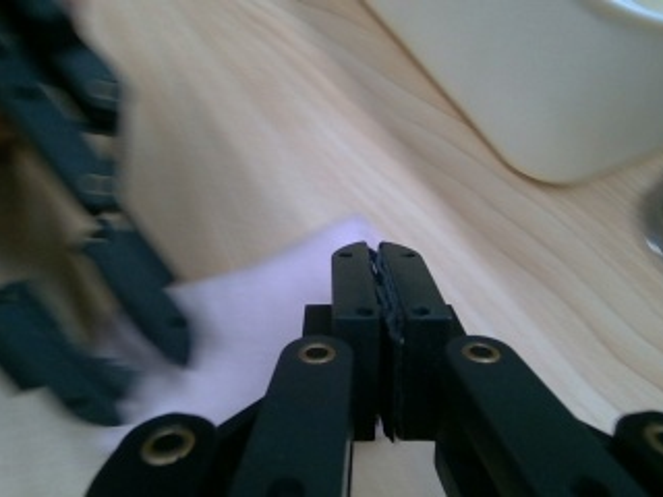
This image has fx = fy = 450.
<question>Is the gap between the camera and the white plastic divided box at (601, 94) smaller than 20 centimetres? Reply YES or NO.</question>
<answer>YES.</answer>
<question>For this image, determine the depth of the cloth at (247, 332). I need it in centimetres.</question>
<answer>Around 14.4 centimetres.</answer>
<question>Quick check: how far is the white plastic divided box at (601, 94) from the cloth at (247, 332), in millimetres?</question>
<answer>Around 139 millimetres.</answer>
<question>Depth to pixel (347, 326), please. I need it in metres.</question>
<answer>Around 0.069 metres.</answer>
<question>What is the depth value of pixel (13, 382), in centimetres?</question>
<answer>Around 9.5 centimetres.</answer>
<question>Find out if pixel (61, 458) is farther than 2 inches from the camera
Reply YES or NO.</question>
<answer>YES.</answer>
